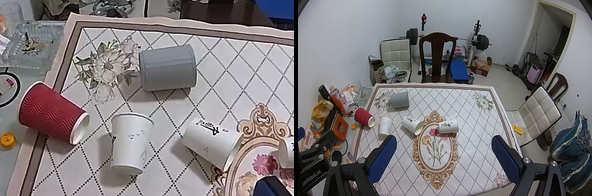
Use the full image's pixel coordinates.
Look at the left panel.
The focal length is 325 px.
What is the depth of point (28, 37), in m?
0.765
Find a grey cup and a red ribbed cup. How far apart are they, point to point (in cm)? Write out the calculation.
Grey cup: pixel (166, 68), depth ≈ 60.3 cm
Red ribbed cup: pixel (52, 113), depth ≈ 55.2 cm
Difference across the image ≈ 21.9 cm
Depth difference = 60.3 − 55.2 = 5.1 cm
Straight-line distance = √(difference across the image² + depth difference²) = √(21.9² + 5.1²) = 22.5 cm
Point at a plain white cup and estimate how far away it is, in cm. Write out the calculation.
Position in the image: (130, 150)
Edges: (112, 141), (148, 147)
Size in pixels = √((148 − 112)² + (147 − 141)²) = 36 px
True size ≈ 6.0 cm
Depth = focal length × true size ÷ size in pixels = 325 × 6.0 ÷ 36 = 54.2 cm
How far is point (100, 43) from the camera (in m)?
0.758
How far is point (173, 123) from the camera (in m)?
0.607
